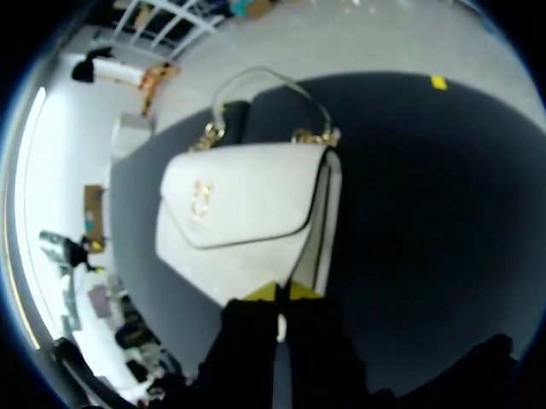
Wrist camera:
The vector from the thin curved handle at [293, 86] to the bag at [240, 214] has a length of 0.15 m.
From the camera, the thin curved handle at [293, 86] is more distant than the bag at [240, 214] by 0.04 m.
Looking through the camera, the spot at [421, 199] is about 0.11 m away.
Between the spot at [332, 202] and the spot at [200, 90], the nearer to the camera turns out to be the spot at [332, 202].
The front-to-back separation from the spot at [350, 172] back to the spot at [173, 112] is 1.65 m.
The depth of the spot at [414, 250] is 0.11 m.
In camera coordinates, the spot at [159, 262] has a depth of 0.32 m.
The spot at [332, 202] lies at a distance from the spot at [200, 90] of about 2.15 m.
